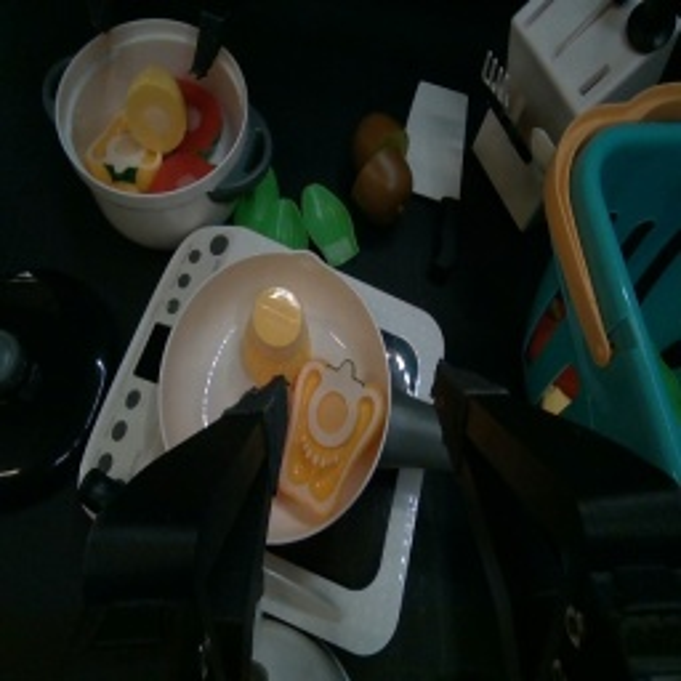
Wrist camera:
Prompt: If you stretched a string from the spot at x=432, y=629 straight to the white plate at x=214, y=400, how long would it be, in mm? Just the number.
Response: 152

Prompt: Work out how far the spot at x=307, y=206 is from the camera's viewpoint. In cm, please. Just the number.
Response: 30.3

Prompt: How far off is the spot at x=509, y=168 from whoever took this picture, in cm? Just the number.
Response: 32.9

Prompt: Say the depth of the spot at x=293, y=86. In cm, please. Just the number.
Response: 36.4

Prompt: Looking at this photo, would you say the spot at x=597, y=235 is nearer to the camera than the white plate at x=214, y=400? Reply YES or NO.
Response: YES

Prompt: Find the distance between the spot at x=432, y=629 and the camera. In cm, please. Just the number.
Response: 23.0

